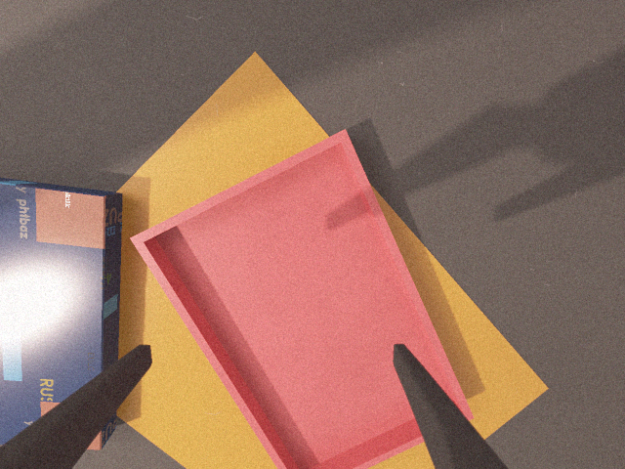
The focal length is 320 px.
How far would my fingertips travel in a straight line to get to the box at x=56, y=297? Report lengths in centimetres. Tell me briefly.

About 16.0cm.

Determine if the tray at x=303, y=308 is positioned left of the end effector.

No.

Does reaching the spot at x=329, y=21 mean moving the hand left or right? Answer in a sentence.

That's right.

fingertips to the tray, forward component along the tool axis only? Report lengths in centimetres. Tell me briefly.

Looks like 9.6cm.

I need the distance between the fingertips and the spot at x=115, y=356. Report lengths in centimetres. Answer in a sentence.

I estimate 16.1cm.

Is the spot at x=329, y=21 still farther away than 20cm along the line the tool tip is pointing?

No.

